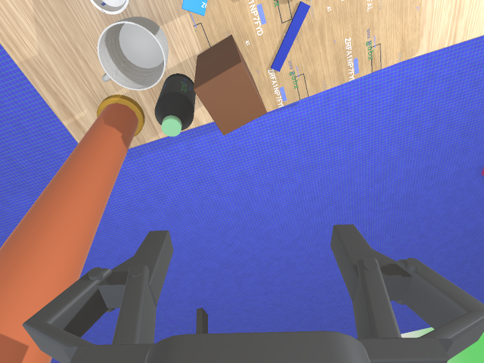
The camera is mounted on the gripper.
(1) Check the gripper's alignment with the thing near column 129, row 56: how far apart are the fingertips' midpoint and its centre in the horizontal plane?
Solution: ~0.136m
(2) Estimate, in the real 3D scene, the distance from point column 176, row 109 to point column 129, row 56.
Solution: ~0.169m
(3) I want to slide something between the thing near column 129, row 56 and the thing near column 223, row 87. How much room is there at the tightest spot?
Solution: ~0.047m
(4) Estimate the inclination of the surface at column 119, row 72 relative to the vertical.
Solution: ~2°
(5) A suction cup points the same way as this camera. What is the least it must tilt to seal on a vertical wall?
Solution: ~52°
